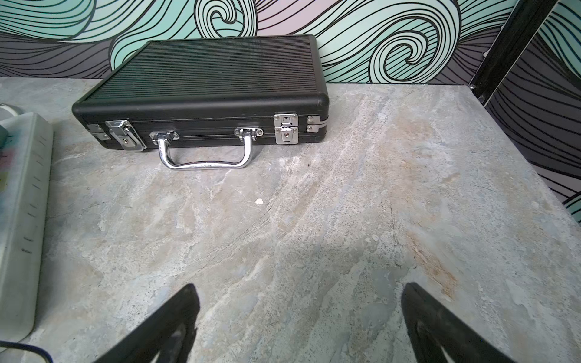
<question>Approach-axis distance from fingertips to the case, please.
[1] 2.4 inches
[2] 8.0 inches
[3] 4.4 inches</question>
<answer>[2] 8.0 inches</answer>
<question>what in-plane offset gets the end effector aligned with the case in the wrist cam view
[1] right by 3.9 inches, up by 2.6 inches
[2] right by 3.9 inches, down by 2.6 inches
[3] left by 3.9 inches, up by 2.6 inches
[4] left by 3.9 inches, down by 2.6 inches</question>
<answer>[3] left by 3.9 inches, up by 2.6 inches</answer>
